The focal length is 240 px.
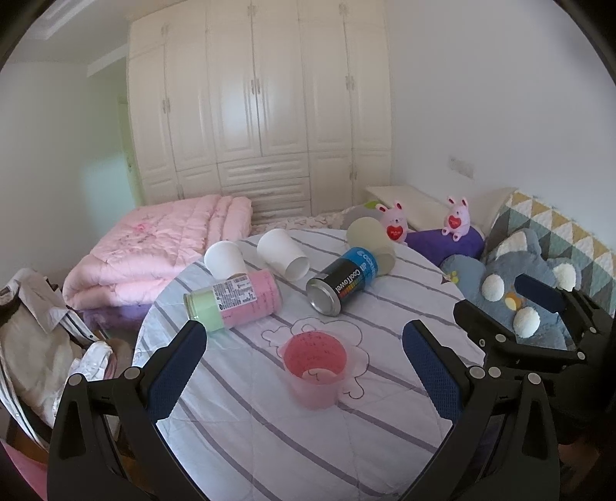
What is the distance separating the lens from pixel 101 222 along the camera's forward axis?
2.10 meters

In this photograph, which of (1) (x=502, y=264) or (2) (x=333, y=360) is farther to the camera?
(1) (x=502, y=264)

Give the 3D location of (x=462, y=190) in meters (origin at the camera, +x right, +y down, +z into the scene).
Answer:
(0.965, -0.376, 1.159)

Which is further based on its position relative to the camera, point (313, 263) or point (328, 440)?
point (313, 263)

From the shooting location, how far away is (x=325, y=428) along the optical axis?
0.19 metres

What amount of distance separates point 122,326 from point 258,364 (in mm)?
1058

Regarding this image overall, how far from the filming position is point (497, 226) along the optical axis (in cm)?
71.7

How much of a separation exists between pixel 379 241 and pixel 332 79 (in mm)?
1886

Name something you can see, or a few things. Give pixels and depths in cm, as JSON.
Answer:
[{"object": "black-and-blue can", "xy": [341, 279], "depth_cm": 32.3}, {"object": "round striped table", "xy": [246, 424], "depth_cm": 19.6}, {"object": "pink can", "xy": [235, 298], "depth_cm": 30.0}, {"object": "beige cup", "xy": [371, 240], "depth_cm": 40.1}, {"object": "pink quilt", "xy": [161, 246], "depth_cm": 92.2}, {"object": "pink translucent cup", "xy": [316, 367], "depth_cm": 25.8}]

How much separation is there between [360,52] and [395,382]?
2302 mm

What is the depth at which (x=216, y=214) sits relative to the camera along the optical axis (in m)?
1.30

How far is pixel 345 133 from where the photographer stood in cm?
186.1

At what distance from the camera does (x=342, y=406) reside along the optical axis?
21.2 cm

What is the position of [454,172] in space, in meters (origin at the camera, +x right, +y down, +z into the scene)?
(0.949, -0.505, 1.207)

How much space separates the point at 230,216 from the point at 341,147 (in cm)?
119.1

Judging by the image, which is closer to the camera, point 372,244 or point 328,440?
point 328,440

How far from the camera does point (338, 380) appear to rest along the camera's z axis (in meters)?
0.19

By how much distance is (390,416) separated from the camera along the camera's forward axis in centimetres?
19.2
